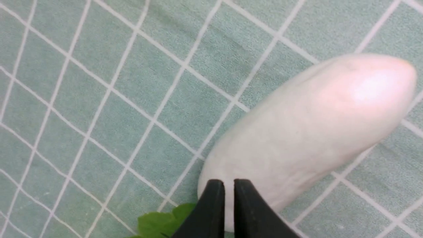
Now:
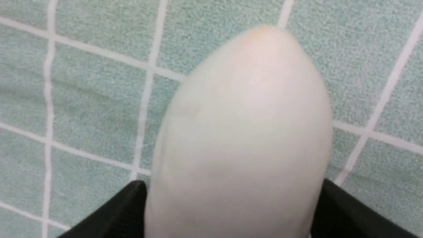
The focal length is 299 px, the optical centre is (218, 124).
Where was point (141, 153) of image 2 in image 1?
[243, 91]
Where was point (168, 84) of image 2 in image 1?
[284, 49]
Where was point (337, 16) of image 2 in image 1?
[406, 39]
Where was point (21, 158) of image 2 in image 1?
[159, 71]
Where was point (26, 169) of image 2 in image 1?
[158, 79]
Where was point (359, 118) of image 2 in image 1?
hidden
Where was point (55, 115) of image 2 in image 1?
[197, 49]
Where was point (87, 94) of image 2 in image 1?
[227, 41]
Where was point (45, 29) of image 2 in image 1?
out of view
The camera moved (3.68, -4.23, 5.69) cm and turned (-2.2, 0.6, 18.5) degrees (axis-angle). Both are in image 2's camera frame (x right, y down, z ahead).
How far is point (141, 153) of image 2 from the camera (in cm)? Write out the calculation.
Match in image 1: (243, 91)
Lens distortion: small
With the camera's turn undone = (243, 91) rotated by (2.2, -0.6, -18.5) degrees = (226, 74)
Shift in x = 226 - 141 = 85 px
Pixels from centre = 226 - 218 = 8 px
Depth = (focal length · move right - pixels from centre · move ahead) / shift = (299 · 3.68 - 8 · 5.69) / 85 = (1100.32 - 45.52) / 85 = 1054.8 / 85 = 12.4 cm
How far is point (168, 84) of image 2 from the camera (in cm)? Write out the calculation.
Match in image 1: (284, 49)
Lens distortion: small
With the camera's turn undone = (284, 49) rotated by (2.2, -0.6, -18.5) degrees = (252, 20)
Shift in x = 252 - 168 = 84 px
Pixels from centre = 252 - 218 = 34 px
Depth = (focal length · move right - pixels from centre · move ahead) / shift = (299 · 3.68 - 34 · 5.69) / 84 = (1100.32 - 193.46) / 84 = 906.86 / 84 = 10.8 cm
